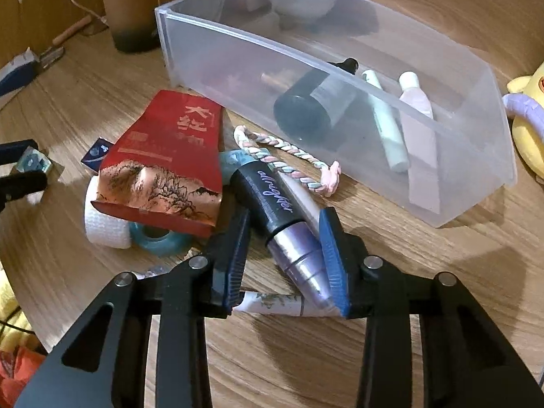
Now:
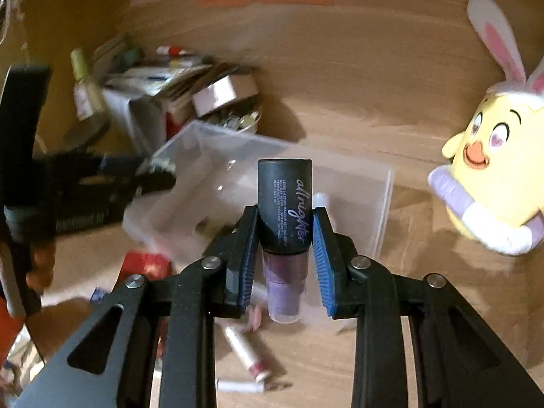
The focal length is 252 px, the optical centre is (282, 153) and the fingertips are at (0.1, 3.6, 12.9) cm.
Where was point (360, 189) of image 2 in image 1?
[452, 77]
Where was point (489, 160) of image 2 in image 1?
out of view
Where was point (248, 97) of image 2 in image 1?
out of view
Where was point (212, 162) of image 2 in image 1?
[279, 25]
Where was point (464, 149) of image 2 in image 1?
[539, 81]
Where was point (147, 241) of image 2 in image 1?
[190, 84]
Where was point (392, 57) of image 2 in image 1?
out of view
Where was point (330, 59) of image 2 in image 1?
out of view
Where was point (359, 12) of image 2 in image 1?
out of view
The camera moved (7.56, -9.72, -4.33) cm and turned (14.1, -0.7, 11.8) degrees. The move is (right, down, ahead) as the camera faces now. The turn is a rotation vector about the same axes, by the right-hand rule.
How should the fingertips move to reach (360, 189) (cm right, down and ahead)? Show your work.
Same point in image 1: (452, 77)
Lens distortion: too large to triangulate
Depth by eye ≈ 26.9 cm
Right of the camera ≈ 8.7 cm
Down from the camera ≈ 4.0 cm
Offset = (right, down, depth) − fingertips = (8.7, 4.0, 26.9) − (0.1, 3.6, 12.9) = (8.6, 0.4, 14.0) cm
Between the fingers? no
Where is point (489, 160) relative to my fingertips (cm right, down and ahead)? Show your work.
Same point in image 1: out of view, so can't triangulate
Depth by eye ≈ 18.0 cm
Right of the camera ≈ 19.8 cm
Down from the camera ≈ 0.7 cm
Offset = (right, down, depth) − fingertips = (19.8, 0.7, 18.0) − (0.1, 3.6, 12.9) = (19.7, -2.9, 5.1) cm
Between the fingers? no
